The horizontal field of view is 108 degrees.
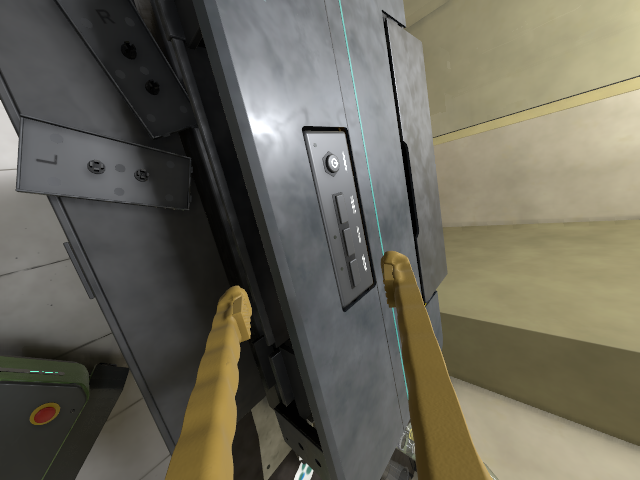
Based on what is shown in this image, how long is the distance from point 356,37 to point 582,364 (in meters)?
1.337

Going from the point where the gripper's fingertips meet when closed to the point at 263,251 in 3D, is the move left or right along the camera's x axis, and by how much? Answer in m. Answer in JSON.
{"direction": "left", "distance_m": 0.072}

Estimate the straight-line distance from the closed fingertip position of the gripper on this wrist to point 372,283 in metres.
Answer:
0.155

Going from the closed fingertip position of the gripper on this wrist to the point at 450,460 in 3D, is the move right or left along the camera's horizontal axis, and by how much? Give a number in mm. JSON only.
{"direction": "right", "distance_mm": 30}

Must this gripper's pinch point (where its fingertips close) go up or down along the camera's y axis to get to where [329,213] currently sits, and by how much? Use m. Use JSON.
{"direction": "up", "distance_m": 0.060}

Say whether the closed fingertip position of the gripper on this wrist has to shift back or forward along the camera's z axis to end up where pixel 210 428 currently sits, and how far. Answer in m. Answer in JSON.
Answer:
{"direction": "back", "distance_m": 0.104}

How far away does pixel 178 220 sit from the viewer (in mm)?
285

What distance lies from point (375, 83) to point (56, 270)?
1.042 m

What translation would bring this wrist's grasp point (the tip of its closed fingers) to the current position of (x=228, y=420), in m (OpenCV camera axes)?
(-0.026, 0.026, -0.095)

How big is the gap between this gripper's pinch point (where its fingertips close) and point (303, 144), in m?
0.133

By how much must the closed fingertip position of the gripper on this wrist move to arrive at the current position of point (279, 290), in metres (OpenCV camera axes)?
(-0.033, 0.014, 0.041)

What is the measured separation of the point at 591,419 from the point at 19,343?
2006 millimetres

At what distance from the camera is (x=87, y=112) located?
0.753 ft

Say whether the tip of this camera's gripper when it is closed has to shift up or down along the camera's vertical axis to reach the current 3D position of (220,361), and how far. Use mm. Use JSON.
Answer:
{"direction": "down", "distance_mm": 17}

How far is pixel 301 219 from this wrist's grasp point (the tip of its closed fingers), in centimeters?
7.1

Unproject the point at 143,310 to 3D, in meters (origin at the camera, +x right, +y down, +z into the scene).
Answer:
(-0.197, 0.079, 0.260)

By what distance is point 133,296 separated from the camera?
0.834 feet

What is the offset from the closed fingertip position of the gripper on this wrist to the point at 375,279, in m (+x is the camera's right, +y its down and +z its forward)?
(0.077, 0.020, 0.139)

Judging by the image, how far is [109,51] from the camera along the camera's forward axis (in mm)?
239

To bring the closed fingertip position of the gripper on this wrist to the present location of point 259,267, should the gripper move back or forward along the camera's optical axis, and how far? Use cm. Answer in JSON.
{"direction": "forward", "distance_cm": 13.4}
